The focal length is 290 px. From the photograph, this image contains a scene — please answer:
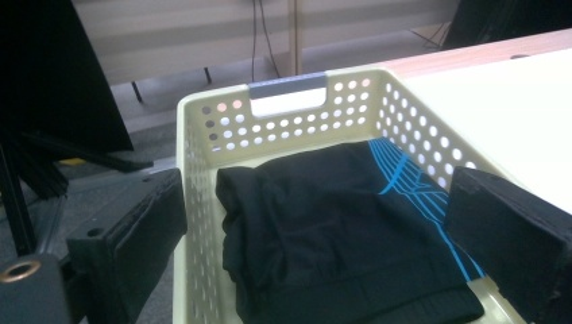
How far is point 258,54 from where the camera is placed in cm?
139.6

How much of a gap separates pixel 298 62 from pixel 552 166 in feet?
4.50

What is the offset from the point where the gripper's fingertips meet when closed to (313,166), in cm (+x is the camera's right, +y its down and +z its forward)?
(1.6, -0.2, 16.0)

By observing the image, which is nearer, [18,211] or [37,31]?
[37,31]

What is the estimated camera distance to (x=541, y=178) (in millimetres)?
290

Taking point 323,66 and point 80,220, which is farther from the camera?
point 323,66

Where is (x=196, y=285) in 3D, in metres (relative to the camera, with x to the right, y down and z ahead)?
(-0.049, 0.068, 0.160)

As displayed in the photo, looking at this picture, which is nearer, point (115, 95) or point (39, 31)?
point (39, 31)

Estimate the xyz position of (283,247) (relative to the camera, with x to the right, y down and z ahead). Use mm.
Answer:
(-1, 60, 202)

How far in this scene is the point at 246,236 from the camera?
0.20 meters

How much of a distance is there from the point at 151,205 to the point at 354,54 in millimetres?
1981

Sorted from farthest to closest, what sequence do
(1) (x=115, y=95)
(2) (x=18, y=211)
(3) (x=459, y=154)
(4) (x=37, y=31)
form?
(1) (x=115, y=95) > (2) (x=18, y=211) > (4) (x=37, y=31) > (3) (x=459, y=154)

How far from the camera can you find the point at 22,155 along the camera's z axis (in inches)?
38.95

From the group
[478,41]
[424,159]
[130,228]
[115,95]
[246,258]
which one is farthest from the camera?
[115,95]

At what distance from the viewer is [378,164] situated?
277 millimetres

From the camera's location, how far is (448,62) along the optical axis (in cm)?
51.3

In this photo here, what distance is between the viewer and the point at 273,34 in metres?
1.38

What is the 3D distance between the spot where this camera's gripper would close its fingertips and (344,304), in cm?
10.7

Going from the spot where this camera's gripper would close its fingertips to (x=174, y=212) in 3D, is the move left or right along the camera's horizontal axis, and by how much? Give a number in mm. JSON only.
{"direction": "left", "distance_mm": 44}

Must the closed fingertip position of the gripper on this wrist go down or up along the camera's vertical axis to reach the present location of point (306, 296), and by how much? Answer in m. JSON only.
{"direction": "down", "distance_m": 0.074}

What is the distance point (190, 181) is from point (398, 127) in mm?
201

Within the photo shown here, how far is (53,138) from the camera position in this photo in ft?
3.46

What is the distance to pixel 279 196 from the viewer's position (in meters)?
0.24

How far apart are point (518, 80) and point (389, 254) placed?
0.40m

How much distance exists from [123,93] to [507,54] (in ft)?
5.61

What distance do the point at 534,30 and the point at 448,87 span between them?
1189 millimetres

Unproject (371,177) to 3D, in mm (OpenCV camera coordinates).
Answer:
(76, 14, 258)
